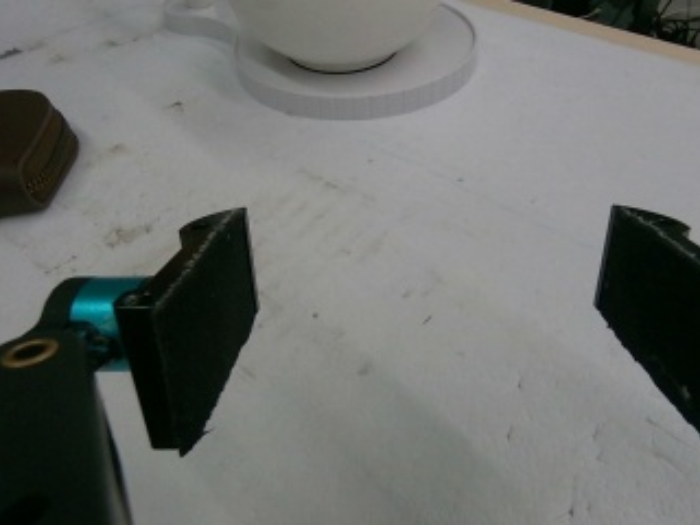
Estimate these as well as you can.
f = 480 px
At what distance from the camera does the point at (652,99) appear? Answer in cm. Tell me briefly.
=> 27.6 centimetres or so.
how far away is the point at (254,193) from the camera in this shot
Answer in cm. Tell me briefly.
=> Somewhere near 24.4 centimetres.
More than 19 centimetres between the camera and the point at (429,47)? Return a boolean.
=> True
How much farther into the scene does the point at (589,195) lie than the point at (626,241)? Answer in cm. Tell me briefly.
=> It's 12.8 centimetres deeper.
